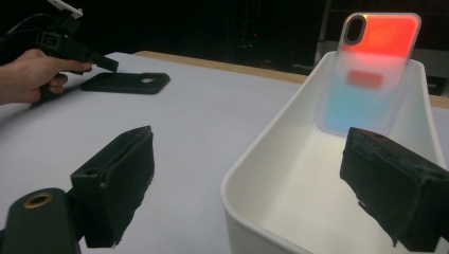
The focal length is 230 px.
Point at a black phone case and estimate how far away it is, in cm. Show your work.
Pixel: (127, 83)
Opposite edges: (84, 82), (166, 84)
Size in pixels = √((166 − 84)² + (84 − 82)²) = 82 px
Real size ≈ 16.7 cm
Depth = focal length × real size / size in pixels = 230 × 16.7 / 82 = 46.8 cm
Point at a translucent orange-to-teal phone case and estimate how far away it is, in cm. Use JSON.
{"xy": [371, 74], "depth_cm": 27.0}
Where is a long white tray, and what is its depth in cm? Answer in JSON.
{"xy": [265, 143], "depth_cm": 15.7}
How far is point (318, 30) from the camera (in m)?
1.59
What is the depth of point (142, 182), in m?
0.08
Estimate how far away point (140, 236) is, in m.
0.19
